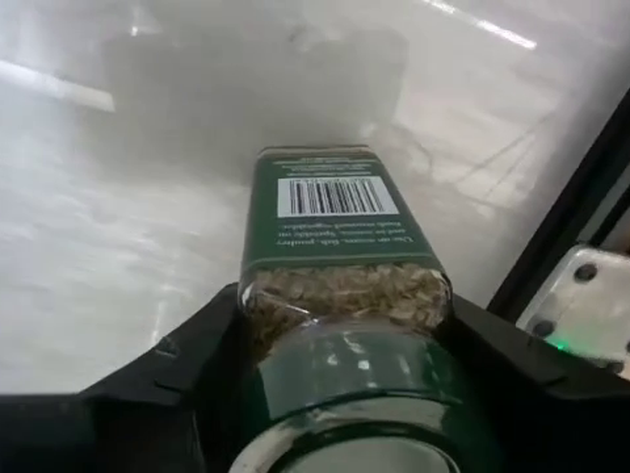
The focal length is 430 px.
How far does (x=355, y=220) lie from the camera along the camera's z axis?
0.104m

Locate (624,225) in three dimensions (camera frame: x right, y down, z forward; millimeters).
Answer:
(134, -5, 188)

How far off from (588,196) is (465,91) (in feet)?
0.251

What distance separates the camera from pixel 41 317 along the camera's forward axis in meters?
0.184

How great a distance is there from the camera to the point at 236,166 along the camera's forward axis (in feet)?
0.531

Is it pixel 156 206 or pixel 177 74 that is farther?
pixel 156 206

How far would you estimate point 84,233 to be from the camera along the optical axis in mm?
166

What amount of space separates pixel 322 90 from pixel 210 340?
10.7 cm

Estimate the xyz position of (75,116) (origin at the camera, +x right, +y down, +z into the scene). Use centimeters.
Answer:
(-8.3, -4.1, 14.3)

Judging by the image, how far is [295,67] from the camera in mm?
147

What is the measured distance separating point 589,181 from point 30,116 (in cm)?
22.0

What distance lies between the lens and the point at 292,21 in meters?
0.139

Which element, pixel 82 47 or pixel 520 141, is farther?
pixel 520 141

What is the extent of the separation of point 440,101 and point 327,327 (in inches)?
4.52

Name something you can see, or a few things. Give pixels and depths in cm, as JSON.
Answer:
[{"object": "green-lidded spice jar", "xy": [339, 283], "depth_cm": 8.4}]

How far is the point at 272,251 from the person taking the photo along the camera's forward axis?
9.2 cm

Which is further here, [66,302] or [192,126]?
[66,302]

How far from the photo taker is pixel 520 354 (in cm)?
7.0
